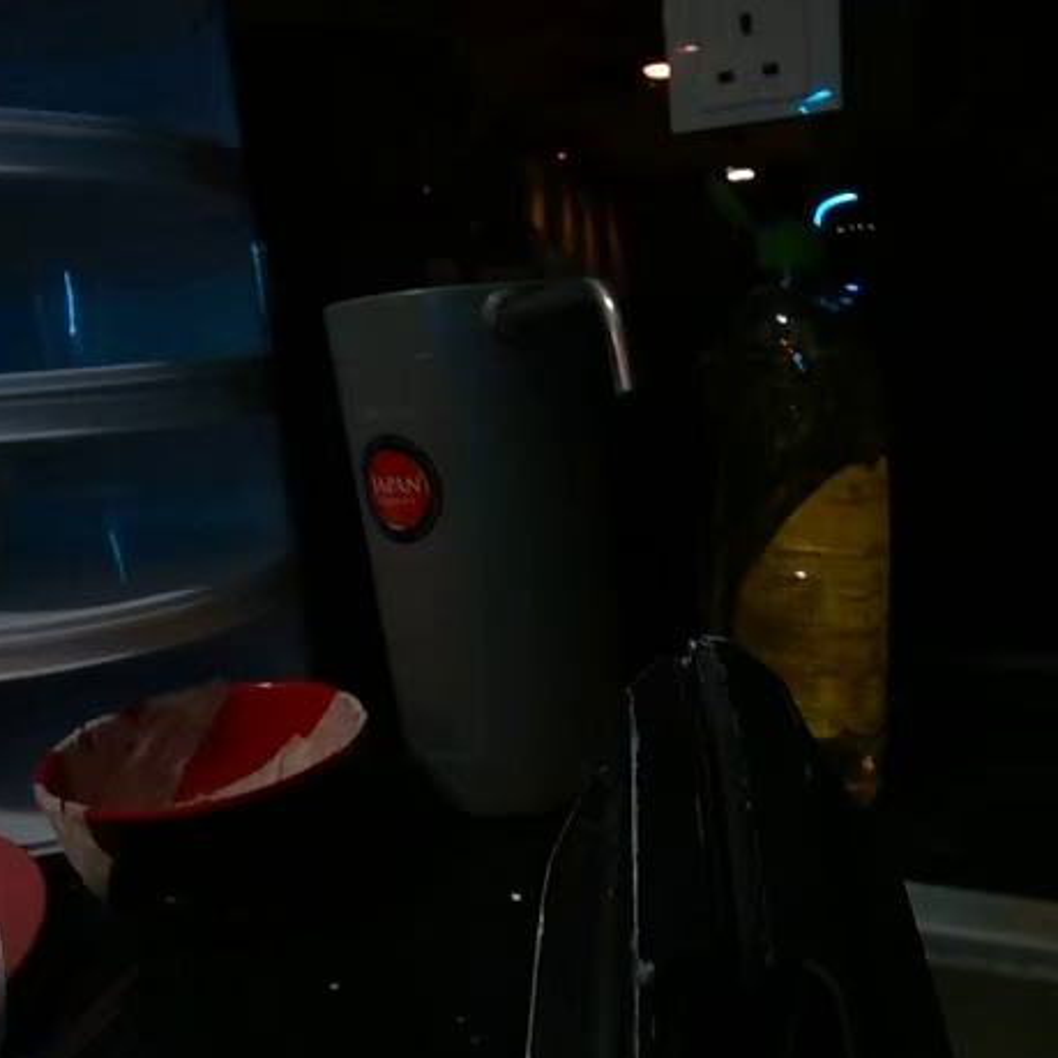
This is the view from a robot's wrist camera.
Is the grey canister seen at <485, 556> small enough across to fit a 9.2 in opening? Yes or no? yes
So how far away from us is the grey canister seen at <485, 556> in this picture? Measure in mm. 417 mm
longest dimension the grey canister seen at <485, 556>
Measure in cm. 24.3 cm
